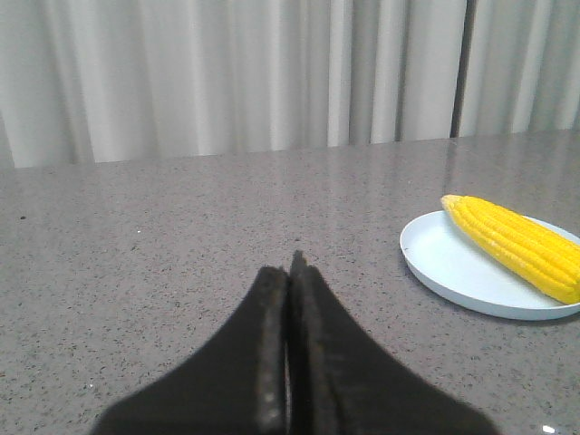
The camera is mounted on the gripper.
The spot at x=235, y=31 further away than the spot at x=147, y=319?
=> yes
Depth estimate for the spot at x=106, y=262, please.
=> around 46.9 cm
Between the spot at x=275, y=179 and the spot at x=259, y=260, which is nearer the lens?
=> the spot at x=259, y=260
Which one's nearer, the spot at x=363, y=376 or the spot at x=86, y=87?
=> the spot at x=363, y=376
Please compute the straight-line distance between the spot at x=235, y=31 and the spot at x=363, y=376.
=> around 75.0 cm
